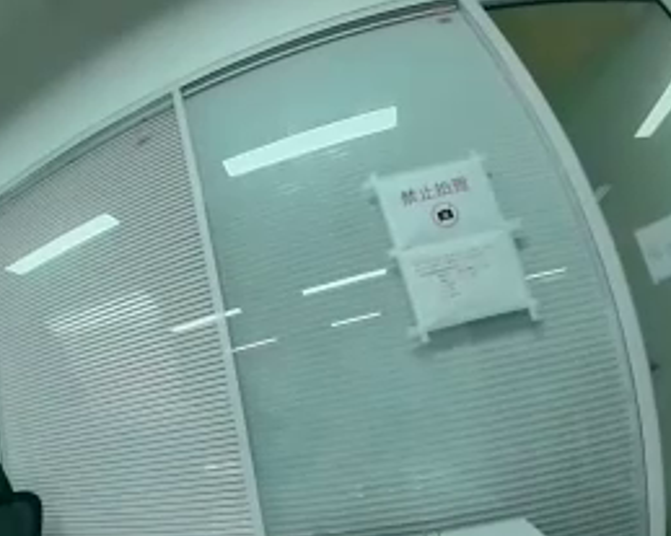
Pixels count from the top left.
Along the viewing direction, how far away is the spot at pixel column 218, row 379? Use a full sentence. The distance from the camera to the spot at pixel column 218, row 379 comes out to 1.07 m.
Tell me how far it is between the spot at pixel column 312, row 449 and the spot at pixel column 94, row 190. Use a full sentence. Between the spot at pixel column 312, row 449 and the spot at pixel column 94, row 190, the distance is 1.26 m.
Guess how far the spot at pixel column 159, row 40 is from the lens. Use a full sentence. The spot at pixel column 159, row 40 sits 1.59 m from the camera.
